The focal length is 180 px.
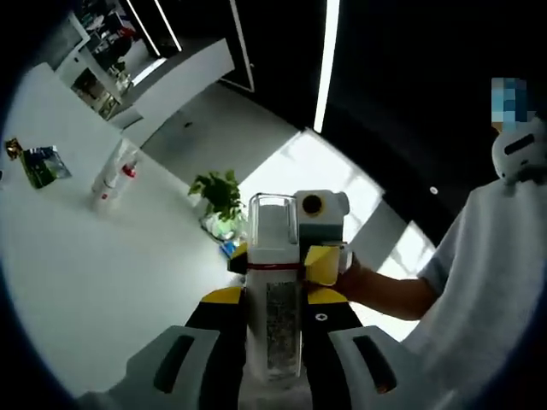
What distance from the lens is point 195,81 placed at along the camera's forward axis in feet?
7.239

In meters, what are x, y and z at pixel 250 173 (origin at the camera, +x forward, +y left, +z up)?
(2.693, 0.393, 0.466)

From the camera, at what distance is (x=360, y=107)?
6.889ft

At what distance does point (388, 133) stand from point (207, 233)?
8.380 ft

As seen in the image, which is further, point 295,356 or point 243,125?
point 243,125

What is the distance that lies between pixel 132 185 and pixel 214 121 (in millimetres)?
2826

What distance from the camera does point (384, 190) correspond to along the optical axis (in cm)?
261.4

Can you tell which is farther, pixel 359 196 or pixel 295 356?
pixel 359 196

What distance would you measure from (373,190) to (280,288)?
2980 mm

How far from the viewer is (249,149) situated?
2.794 meters

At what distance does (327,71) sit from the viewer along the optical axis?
146.2 cm

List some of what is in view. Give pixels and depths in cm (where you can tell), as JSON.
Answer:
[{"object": "white table", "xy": [102, 282]}, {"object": "light shirt", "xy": [488, 282]}, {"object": "white bottle", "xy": [273, 239], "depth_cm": 10.2}, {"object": "green packet", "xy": [43, 166]}, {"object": "small potted plant", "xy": [220, 201], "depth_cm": 110.1}]

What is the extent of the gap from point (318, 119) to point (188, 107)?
2624mm

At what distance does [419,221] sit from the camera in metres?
2.461

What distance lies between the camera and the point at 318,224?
0.207 meters

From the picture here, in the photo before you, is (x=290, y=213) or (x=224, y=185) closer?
(x=290, y=213)

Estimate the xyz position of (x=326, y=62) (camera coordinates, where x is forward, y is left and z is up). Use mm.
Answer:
(1361, -494, 1427)

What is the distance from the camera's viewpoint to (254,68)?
8.478 ft
